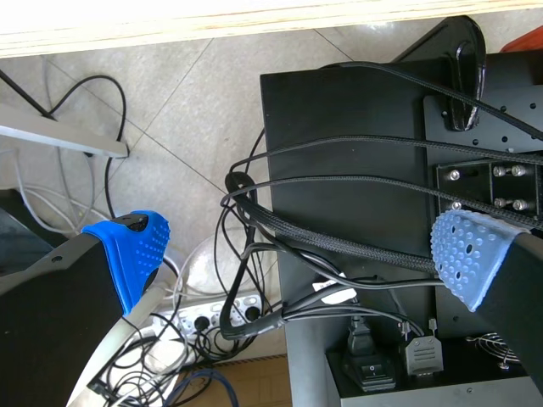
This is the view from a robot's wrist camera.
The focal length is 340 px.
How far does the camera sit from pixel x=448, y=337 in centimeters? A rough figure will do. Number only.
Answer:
35
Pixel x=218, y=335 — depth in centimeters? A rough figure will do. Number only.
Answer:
85
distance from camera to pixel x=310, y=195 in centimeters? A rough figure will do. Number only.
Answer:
34
